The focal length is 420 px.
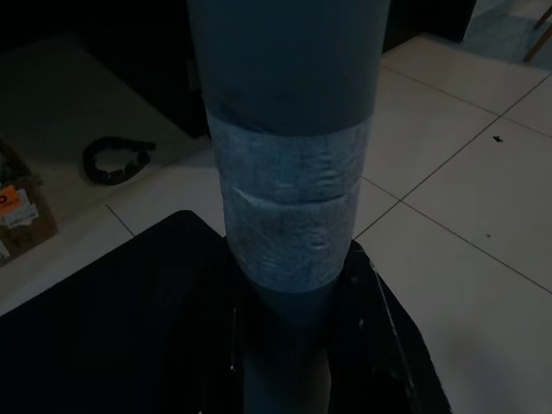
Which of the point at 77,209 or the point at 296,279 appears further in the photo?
the point at 77,209

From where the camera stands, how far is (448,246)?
0.995 metres

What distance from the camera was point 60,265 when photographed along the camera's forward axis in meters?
0.951

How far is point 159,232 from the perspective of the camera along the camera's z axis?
1019 mm

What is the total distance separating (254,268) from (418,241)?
39.34 inches

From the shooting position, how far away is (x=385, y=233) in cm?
102.3

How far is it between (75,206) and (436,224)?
0.921m

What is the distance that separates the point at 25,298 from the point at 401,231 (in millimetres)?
876

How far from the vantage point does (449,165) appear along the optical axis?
3.896 feet

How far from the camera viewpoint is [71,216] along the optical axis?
1.049 metres

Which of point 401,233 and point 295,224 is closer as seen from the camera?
point 295,224

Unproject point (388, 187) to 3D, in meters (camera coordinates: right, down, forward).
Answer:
(0.294, -0.051, 1.125)

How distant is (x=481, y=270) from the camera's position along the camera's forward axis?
3.125 feet

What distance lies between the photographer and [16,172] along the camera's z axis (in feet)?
3.147

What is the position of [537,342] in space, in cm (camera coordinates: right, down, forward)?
(52.1, 27.0, 85.4)

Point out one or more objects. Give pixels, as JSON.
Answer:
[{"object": "handle", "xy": [288, 159]}]

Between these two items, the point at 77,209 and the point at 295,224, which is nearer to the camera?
the point at 295,224
